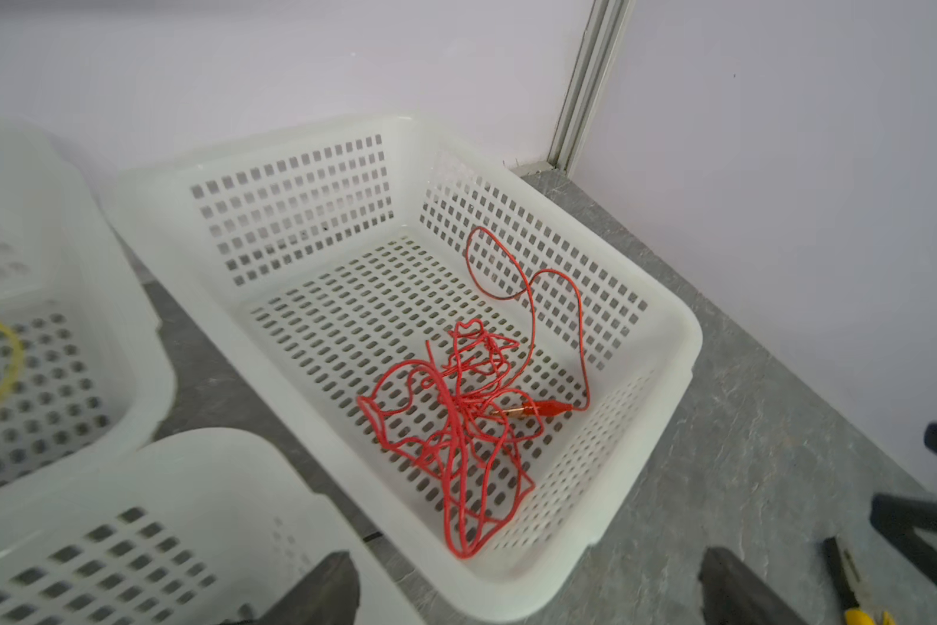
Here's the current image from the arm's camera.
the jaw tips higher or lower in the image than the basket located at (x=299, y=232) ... lower
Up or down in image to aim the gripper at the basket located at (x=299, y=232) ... up
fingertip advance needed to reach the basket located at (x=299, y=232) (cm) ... 29.6
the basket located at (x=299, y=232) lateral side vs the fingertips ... left
